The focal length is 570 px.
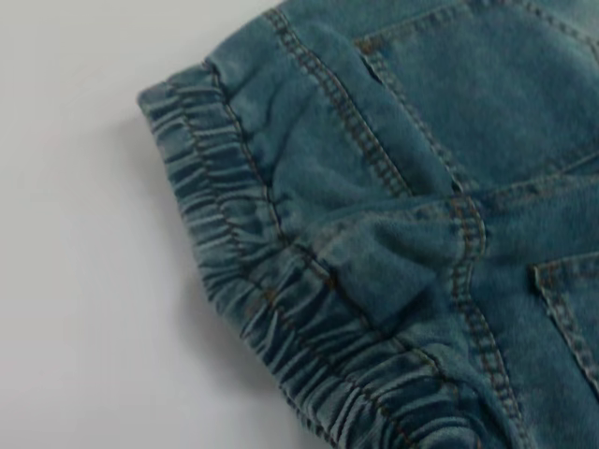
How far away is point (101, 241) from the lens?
11.89 inches

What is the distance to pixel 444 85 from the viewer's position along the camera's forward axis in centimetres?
34.7

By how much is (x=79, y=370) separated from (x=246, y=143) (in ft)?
0.475

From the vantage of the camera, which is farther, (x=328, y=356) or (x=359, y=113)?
(x=359, y=113)

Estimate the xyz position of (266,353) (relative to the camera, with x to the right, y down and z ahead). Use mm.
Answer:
(-12, 59, 266)

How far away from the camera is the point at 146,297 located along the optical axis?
28.9cm

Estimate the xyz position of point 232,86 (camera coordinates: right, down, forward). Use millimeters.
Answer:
(-34, -80, 324)

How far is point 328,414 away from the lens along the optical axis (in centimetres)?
25.4

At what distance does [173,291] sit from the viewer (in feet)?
0.952

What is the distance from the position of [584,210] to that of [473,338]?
0.095m

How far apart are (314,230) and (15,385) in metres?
0.160

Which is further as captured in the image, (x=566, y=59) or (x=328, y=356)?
(x=566, y=59)

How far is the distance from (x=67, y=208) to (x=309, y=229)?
132 millimetres

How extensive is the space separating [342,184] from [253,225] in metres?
0.055

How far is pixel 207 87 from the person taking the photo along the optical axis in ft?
1.052

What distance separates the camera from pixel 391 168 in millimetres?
318

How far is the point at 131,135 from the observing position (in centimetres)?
33.2

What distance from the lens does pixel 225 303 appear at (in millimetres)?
277

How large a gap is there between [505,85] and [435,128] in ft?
0.183

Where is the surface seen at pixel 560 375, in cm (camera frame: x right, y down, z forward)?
(12.5, 7.0, 27.0)
